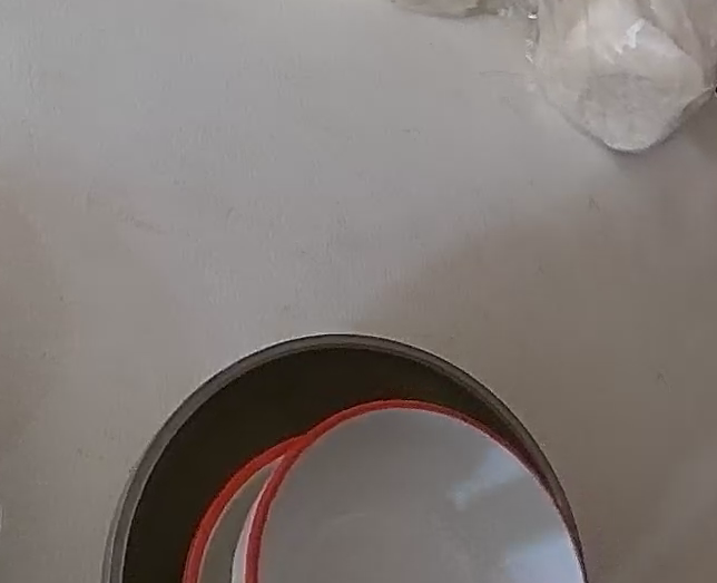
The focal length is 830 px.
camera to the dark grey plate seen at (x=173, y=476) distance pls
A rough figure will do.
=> Maybe 0.17 meters.
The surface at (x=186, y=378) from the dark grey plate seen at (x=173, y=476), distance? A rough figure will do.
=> approx 0.07 meters
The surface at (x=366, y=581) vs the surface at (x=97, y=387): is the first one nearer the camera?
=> Yes.
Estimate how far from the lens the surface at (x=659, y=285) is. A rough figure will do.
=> It's roughly 0.36 meters from the lens.
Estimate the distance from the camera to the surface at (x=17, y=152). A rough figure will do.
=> 0.24 meters from the camera.
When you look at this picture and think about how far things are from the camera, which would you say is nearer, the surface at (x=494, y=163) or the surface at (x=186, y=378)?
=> The nearer one is the surface at (x=186, y=378).
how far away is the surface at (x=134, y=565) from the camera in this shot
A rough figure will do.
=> That's 0.16 meters.
